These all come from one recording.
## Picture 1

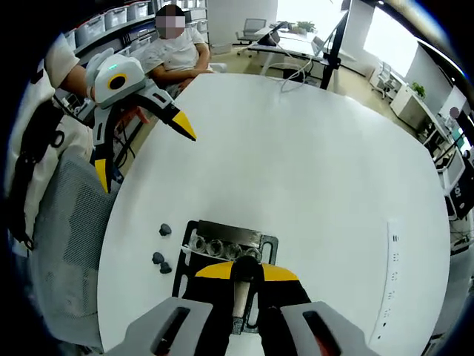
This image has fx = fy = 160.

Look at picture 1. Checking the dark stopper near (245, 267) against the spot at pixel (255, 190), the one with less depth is the dark stopper near (245, 267).
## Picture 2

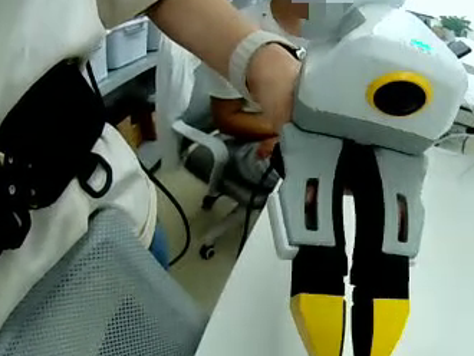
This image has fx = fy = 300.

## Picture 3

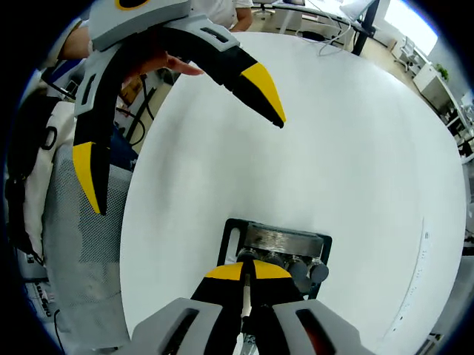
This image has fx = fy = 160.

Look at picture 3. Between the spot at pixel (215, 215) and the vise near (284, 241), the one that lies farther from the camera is the spot at pixel (215, 215).
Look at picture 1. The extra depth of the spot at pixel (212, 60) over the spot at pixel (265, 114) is 188.1 cm.
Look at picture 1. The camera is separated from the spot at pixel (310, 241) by 21.9 cm.
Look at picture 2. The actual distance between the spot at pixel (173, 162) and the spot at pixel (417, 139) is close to 111.6 cm.
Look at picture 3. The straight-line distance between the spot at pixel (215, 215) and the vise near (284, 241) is 9.5 cm.
